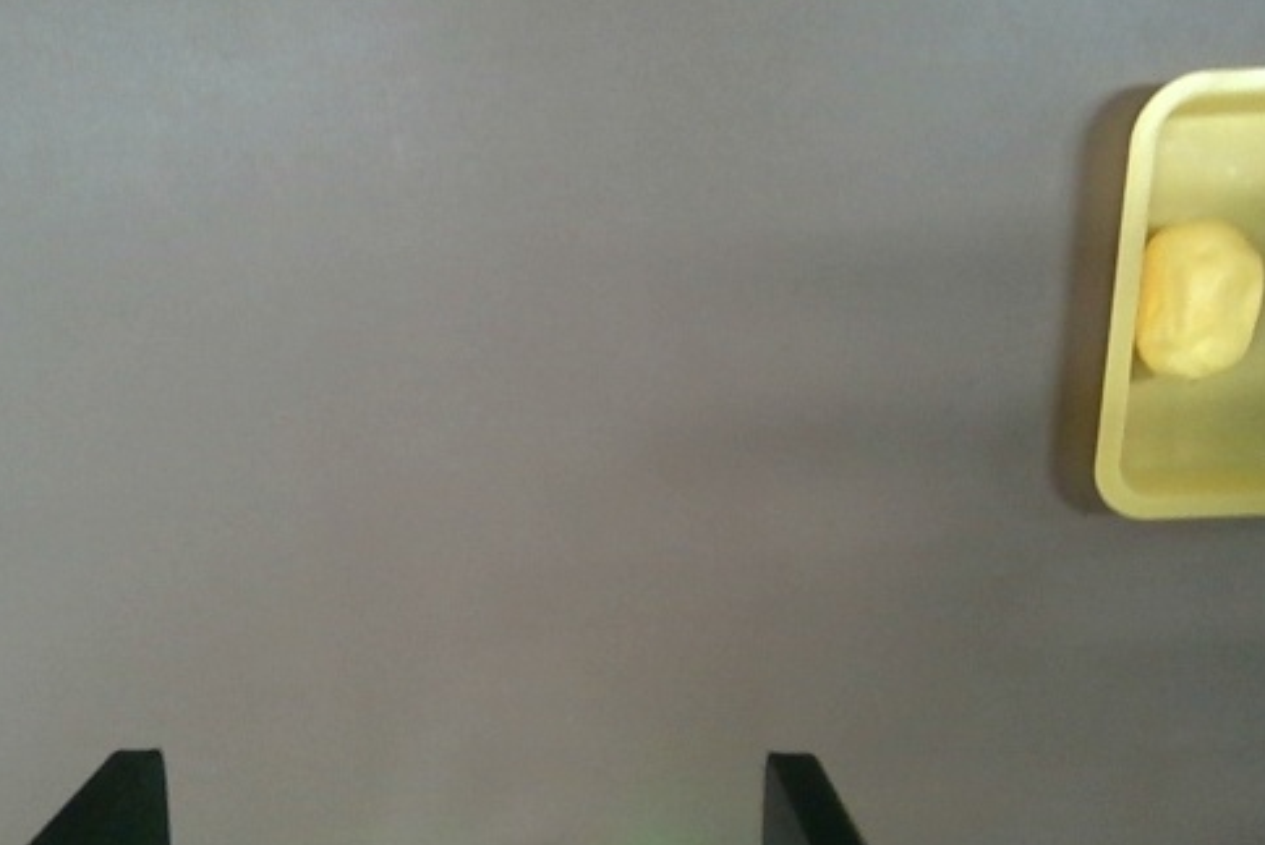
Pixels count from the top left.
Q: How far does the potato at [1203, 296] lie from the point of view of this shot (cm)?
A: It's 56.9 cm away.
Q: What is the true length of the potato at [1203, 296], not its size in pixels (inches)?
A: 3.5 in end to end.
